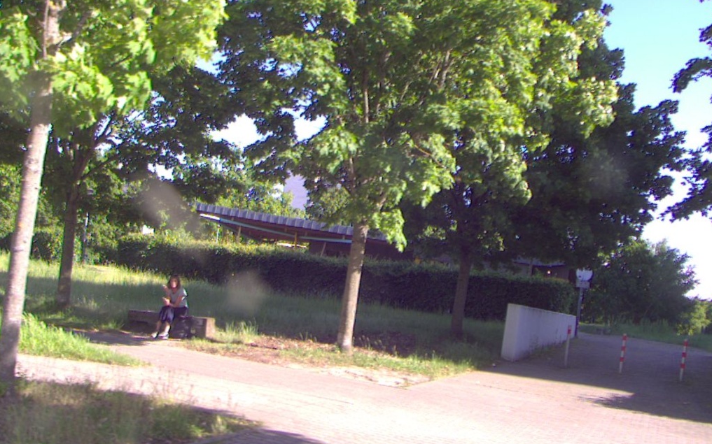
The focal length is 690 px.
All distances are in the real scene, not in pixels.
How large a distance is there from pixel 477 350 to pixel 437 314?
297 inches

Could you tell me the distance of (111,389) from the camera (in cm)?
700

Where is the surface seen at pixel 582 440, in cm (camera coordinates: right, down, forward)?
(259, 241, 780)

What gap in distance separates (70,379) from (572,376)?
1068 centimetres

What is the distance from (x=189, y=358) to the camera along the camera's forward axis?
10900 millimetres

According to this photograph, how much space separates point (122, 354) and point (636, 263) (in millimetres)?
79701

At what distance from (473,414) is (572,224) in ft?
29.5

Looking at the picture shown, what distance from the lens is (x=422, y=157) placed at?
1365cm

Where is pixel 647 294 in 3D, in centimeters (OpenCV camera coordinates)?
(3350, 808, 8054)

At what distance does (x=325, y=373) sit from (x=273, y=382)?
2008 millimetres

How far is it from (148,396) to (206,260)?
85.0 feet

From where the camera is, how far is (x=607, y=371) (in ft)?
54.3

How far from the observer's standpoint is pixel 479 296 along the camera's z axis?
27.1 meters

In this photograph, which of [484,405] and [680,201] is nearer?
[484,405]

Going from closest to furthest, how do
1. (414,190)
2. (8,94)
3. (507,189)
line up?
(8,94), (414,190), (507,189)

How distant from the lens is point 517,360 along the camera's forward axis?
56.8 feet

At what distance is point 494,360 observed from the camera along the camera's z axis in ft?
53.1

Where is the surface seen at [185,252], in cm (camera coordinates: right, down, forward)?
(-818, 144, 3288)

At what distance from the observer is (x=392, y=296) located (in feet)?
93.5

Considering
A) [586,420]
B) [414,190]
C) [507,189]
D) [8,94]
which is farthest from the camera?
[507,189]

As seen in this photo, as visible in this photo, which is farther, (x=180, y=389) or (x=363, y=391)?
(x=363, y=391)

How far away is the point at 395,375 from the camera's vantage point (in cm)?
1205

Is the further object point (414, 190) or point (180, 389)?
point (414, 190)
